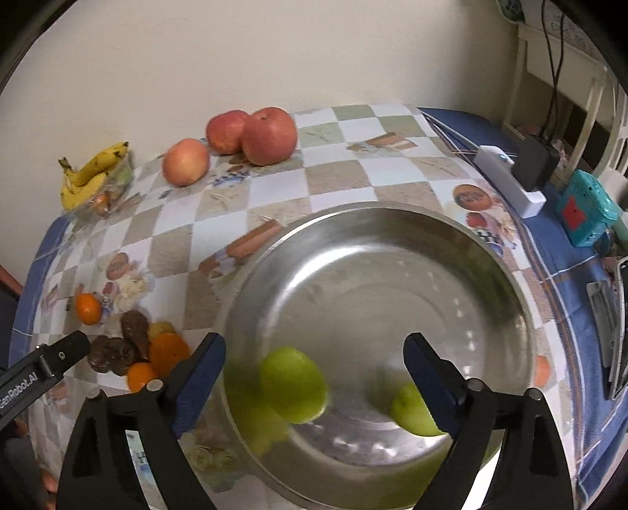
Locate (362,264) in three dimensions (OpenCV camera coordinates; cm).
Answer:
(4.2, -0.5, 20.0)

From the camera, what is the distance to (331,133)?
0.324 meters

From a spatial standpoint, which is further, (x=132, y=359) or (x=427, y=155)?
(x=427, y=155)

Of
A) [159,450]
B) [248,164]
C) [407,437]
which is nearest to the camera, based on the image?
[159,450]

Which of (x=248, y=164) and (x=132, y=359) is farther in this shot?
(x=248, y=164)

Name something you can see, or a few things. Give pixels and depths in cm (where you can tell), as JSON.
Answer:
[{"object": "steel bowl", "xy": [353, 214], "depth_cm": 19.3}, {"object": "white power strip", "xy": [506, 181], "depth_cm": 21.5}, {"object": "teal box", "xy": [585, 208]}]

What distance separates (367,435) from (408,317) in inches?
3.71

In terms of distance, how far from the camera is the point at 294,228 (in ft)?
0.623

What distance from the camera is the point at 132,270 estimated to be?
0.770 ft

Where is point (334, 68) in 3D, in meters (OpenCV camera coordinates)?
(0.037, -0.347, 0.307)

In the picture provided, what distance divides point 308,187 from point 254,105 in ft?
0.828

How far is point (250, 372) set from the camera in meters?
0.157

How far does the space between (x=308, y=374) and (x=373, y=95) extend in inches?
18.14

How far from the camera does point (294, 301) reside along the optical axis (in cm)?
19.0

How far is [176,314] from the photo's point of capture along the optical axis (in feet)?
0.657

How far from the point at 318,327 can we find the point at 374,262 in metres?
0.072

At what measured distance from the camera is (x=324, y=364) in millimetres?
165

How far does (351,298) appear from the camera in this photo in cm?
18.8
